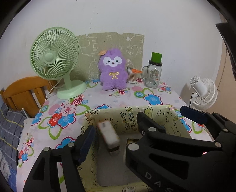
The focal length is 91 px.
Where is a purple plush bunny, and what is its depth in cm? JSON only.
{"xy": [112, 71], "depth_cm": 39.9}
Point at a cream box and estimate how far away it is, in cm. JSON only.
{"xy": [154, 116], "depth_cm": 20.3}
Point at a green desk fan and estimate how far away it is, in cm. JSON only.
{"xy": [54, 59], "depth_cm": 22.8}
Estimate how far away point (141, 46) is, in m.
0.447
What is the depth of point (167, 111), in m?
0.197
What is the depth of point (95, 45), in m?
0.413
